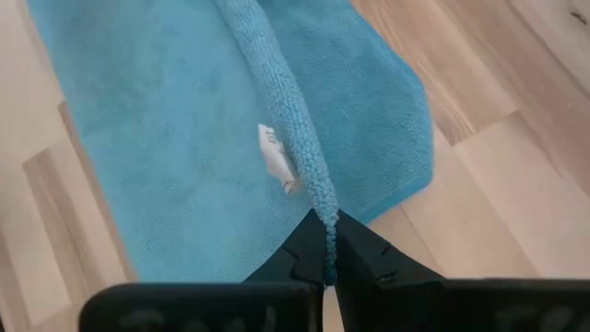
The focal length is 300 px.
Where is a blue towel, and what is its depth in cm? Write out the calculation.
Position in the image: (164, 69)
Endpoints: (82, 140), (431, 140)
Apparent size = 431 - 82 = 349 px
True size ≈ 23.4 cm
Distance from the camera = focal length × true size / apparent size = 300 × 23.4 / 349 = 20.1 cm
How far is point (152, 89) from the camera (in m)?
0.205
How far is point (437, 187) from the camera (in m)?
0.174
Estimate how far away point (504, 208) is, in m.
0.167
